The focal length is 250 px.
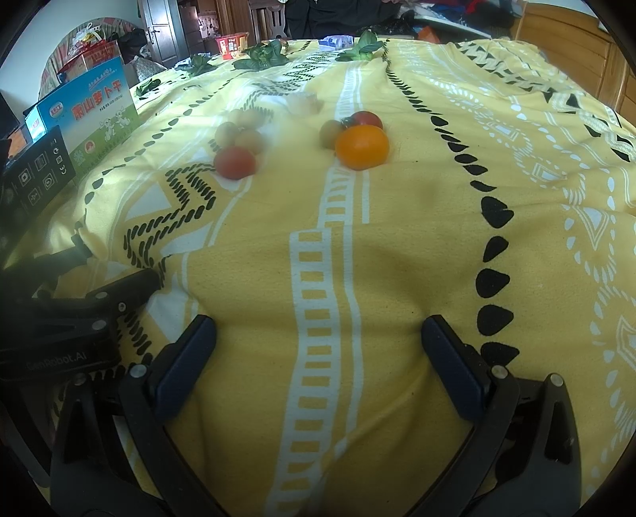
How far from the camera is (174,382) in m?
0.06

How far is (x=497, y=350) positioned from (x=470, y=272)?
0.126ft

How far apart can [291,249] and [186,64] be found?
0.82 m

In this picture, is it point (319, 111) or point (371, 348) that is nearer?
point (371, 348)

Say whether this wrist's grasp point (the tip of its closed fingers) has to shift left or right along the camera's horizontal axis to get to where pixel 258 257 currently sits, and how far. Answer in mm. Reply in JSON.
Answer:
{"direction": "left", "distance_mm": 26}

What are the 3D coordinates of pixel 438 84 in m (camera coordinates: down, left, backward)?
(-0.268, -0.197, -0.282)

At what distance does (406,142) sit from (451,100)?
18.9 cm

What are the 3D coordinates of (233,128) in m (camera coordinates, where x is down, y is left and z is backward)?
(-0.122, 0.079, -0.209)

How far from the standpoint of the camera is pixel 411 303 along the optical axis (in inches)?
3.79

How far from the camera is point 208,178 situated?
168 mm

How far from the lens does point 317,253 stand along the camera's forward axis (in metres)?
0.10

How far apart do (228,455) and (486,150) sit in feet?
0.81

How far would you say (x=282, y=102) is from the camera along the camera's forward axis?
9.20 inches

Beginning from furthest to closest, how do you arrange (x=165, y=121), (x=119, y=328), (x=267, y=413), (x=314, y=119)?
(x=165, y=121), (x=314, y=119), (x=119, y=328), (x=267, y=413)

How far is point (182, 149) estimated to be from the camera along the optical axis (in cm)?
21.2

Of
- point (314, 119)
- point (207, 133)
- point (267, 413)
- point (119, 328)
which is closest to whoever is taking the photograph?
point (267, 413)

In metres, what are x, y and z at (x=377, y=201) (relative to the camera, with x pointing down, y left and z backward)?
(-0.027, -0.033, -0.125)

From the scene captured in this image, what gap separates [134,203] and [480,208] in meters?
0.23

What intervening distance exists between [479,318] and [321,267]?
3.01 inches

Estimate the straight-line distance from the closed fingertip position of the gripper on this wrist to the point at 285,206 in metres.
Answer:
0.07

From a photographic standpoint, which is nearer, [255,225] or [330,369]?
[330,369]

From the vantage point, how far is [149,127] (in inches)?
10.38

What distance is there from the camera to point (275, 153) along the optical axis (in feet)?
0.61

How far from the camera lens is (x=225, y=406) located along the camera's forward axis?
0.08m

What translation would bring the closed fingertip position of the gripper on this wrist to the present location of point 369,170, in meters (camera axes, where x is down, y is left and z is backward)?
(-0.090, -0.035, -0.020)

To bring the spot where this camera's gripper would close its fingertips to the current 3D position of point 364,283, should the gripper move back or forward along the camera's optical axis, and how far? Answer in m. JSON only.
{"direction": "back", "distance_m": 0.029}
